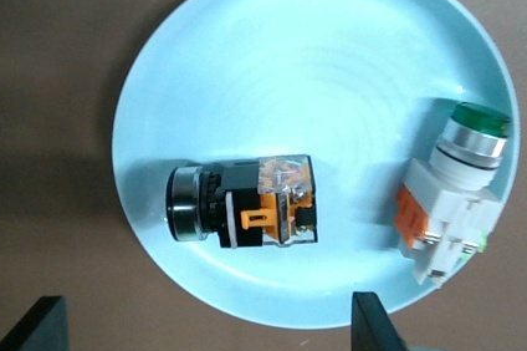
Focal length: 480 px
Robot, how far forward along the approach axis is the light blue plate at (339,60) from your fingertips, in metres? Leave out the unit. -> 0.066
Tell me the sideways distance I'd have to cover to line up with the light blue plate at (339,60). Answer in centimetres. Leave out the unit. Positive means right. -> +5.5
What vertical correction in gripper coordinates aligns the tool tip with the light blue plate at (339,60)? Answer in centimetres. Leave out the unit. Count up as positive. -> +8.5
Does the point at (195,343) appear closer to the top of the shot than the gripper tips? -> no
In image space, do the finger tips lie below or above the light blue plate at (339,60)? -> below
